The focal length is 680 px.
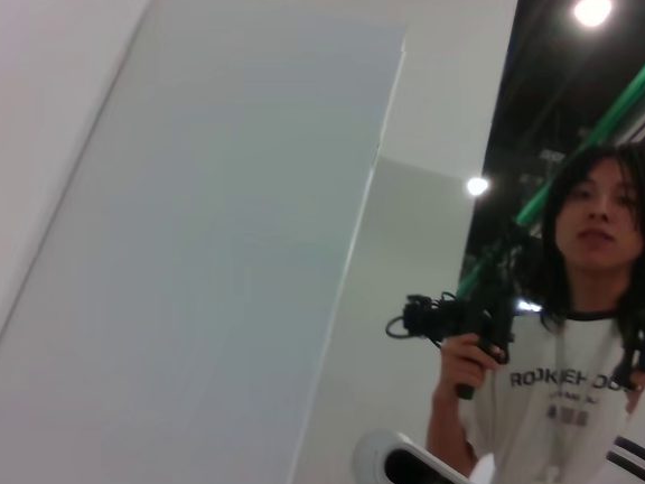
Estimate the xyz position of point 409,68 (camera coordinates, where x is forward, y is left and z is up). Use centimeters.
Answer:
(248.4, -31.2, 62.4)

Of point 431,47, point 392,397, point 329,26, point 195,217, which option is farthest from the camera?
point 431,47

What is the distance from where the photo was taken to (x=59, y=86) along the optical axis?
80.4 centimetres

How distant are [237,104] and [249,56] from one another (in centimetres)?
8.2

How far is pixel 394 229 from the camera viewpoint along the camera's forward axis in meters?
2.268

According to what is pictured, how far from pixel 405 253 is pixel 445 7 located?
99.9 centimetres

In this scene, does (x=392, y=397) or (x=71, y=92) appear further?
(x=392, y=397)

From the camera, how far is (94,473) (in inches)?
30.28

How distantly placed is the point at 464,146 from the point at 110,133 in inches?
66.67

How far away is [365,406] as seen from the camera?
6.735ft

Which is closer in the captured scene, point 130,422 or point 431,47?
point 130,422

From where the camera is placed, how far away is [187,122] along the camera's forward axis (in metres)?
0.938

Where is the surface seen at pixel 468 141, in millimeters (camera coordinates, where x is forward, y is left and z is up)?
(2415, -512, 352)

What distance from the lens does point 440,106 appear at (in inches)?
96.44

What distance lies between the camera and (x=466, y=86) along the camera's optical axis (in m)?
2.490

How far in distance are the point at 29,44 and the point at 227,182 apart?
295 millimetres

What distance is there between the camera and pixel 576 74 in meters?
4.008

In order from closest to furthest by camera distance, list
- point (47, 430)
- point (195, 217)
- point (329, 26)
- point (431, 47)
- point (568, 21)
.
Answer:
point (47, 430), point (195, 217), point (329, 26), point (431, 47), point (568, 21)

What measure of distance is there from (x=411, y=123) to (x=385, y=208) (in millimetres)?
343

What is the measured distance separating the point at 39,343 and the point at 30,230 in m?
0.136

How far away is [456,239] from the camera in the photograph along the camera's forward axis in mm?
2282

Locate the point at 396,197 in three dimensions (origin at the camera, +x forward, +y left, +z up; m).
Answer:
(2.309, -0.251, 0.150)

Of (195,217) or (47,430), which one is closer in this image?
(47,430)
